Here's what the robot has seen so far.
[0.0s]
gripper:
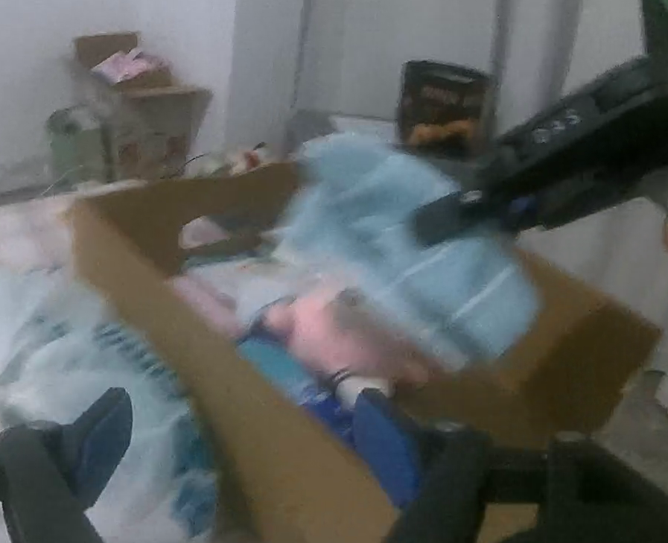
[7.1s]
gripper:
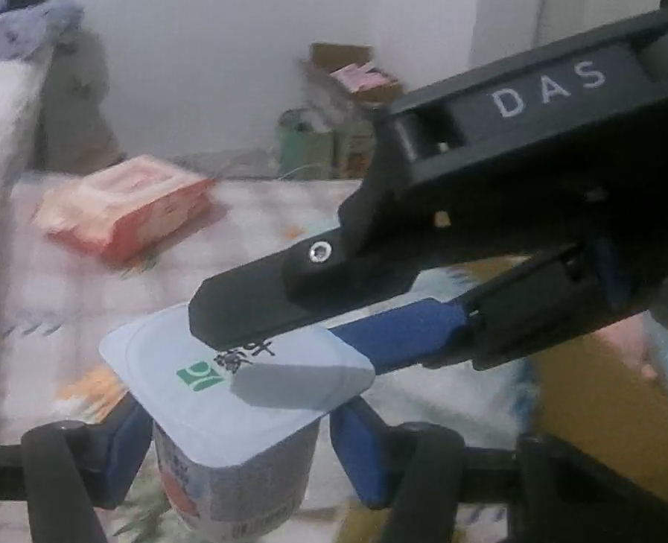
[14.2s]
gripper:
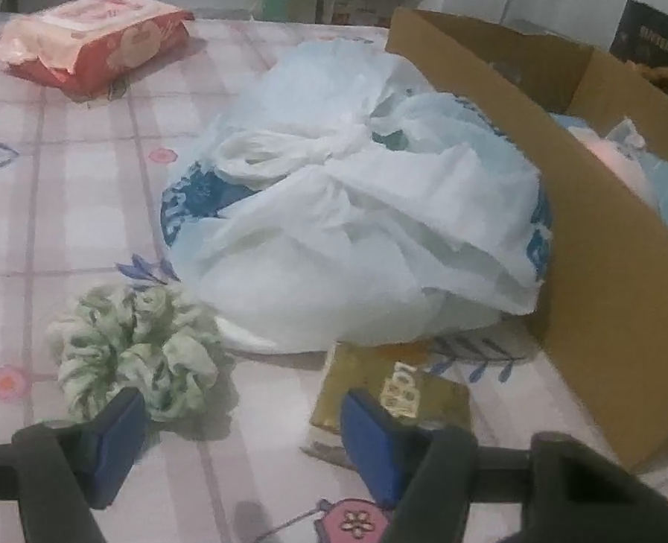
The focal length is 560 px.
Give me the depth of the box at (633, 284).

Approximately 0.274 m.

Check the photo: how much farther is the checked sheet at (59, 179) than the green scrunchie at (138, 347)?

0.115 m more distance.

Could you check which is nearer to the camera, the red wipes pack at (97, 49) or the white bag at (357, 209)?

The white bag, it seems.

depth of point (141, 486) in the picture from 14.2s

Estimated at 0.217 m.

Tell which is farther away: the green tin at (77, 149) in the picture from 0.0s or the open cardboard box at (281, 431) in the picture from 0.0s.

The green tin is further away.

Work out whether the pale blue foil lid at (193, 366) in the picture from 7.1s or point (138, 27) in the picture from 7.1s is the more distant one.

Point (138, 27) in the picture from 7.1s.

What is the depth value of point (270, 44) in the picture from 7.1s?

1.974 m or so.

